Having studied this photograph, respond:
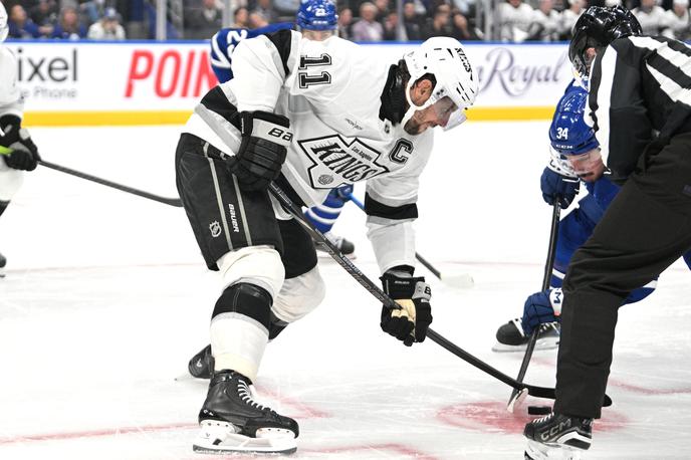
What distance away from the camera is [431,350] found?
5.54m

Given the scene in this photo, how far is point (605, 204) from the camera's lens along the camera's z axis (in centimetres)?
516

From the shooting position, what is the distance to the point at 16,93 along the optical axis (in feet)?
23.1

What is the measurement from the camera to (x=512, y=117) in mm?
16373

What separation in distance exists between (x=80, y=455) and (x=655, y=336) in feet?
8.27

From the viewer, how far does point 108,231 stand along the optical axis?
852cm

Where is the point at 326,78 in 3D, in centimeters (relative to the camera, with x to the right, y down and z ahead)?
(-4, -33, 410)

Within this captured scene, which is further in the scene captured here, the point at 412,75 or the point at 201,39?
the point at 201,39

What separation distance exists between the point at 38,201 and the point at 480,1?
8.41 metres

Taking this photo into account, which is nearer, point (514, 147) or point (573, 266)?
point (573, 266)

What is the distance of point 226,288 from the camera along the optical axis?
3842mm

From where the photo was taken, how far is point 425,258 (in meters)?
7.76

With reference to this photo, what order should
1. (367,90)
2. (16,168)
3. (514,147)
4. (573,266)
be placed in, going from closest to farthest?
(573,266) < (367,90) < (16,168) < (514,147)

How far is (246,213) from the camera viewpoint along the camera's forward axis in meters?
3.99

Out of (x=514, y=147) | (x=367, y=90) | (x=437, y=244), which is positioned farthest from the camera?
(x=514, y=147)

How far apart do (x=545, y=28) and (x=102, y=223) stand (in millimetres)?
9669

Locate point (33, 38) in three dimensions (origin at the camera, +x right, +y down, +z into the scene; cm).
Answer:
(-239, -146, 1424)

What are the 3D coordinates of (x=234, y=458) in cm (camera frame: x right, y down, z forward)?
(-23, 47, 379)

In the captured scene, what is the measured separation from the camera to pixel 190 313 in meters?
6.21

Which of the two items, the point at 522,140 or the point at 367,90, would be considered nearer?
the point at 367,90

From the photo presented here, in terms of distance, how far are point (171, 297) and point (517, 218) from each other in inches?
127

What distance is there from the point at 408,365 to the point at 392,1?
39.4 ft

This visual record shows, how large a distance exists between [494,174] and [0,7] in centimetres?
539
